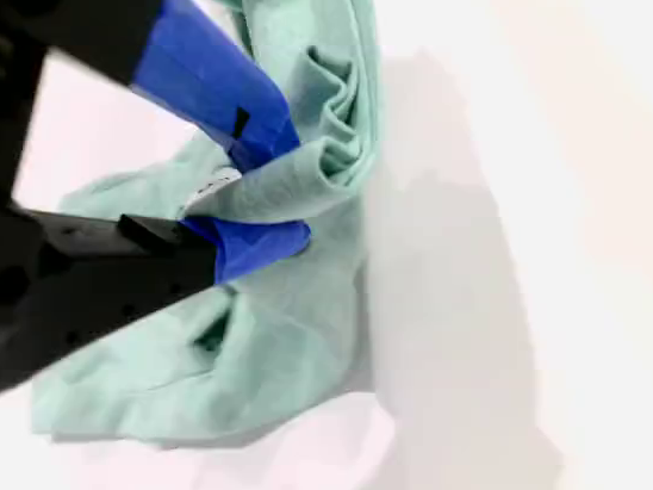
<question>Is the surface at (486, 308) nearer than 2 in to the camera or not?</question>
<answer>no</answer>
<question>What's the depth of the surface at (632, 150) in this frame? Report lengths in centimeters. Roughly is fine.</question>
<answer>About 14 cm.</answer>
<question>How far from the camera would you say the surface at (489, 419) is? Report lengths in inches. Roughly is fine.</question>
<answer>It's 5 in away.</answer>
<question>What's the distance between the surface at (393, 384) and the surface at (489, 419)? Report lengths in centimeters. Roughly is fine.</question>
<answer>Roughly 3 cm in a straight line.</answer>
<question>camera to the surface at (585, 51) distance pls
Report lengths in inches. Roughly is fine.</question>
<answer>It's about 6 in away.</answer>
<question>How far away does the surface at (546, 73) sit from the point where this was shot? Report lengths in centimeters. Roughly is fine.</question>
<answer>Roughly 16 cm.</answer>
